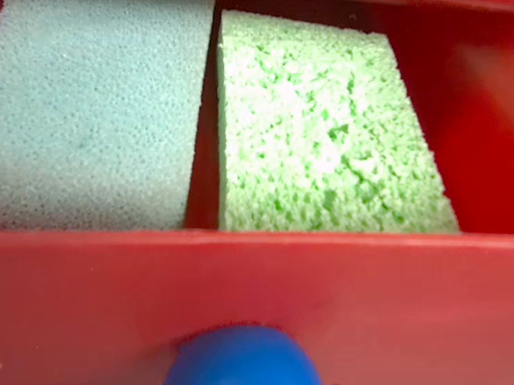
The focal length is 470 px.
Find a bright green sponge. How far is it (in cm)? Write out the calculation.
Position in the image: (325, 152)
Endpoints: (220, 121), (417, 121)
Span in the image = 417 − 220 = 197 px
True span ≈ 6.5 cm
Distance from the camera = focal length × true span / span in the image = 470 × 6.5 / 197 = 15.5 cm
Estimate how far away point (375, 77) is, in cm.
16.1
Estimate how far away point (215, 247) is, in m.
0.070
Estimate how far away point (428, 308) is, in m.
0.092
